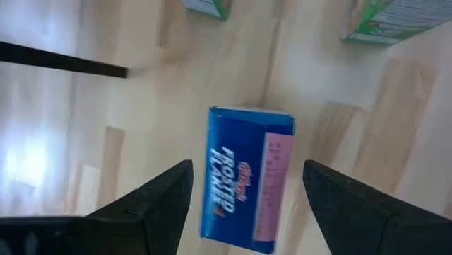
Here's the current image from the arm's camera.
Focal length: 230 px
To put the blue cereal box near <250, 133> where the green box near <385, 21> is, should it go right or left in the photo?

Right.

I need the image direction: is the blue cereal box near <250, 133> up or down from the green box near <385, 21> in this shot?

Down.

Would a 44 mm advance along the gripper axis move the fingertips beyond the level of the green box near <385, 21>?

No.

